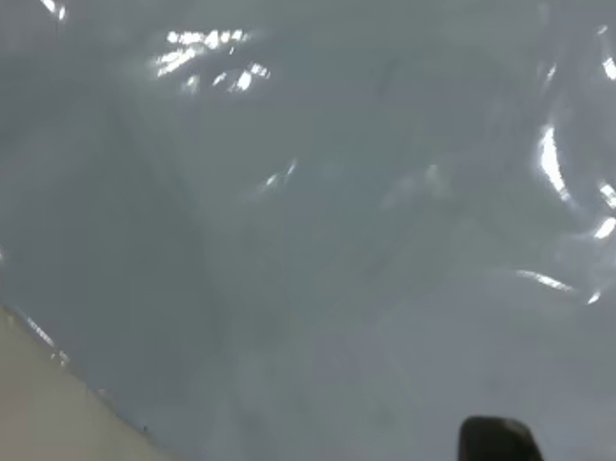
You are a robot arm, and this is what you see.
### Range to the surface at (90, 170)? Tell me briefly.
I'd say 36 cm.

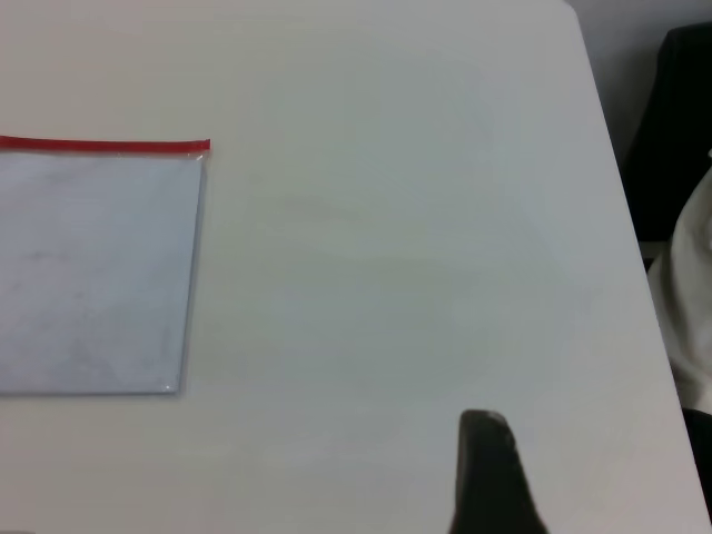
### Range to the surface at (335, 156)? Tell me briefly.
I'd say 61 cm.

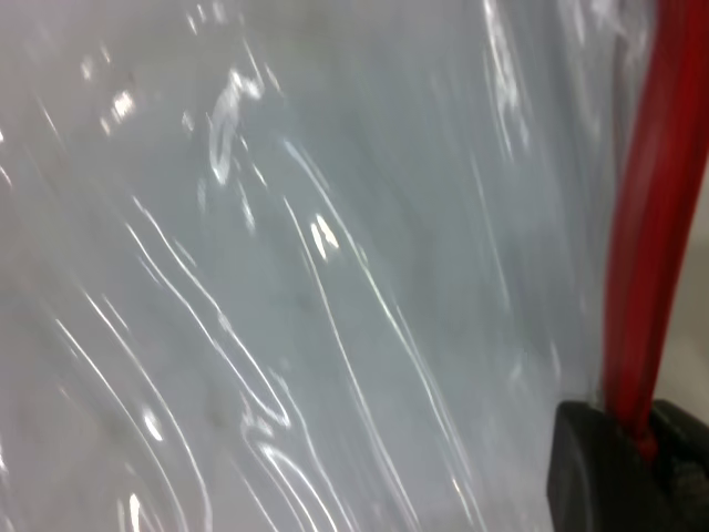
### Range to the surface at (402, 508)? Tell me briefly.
I'd say 19 cm.

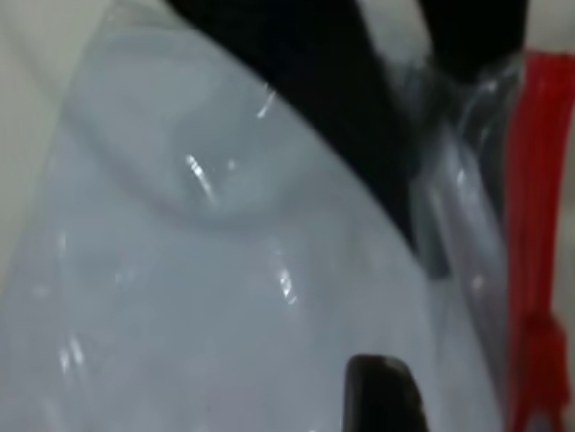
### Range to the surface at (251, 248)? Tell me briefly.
I'd say 28 cm.

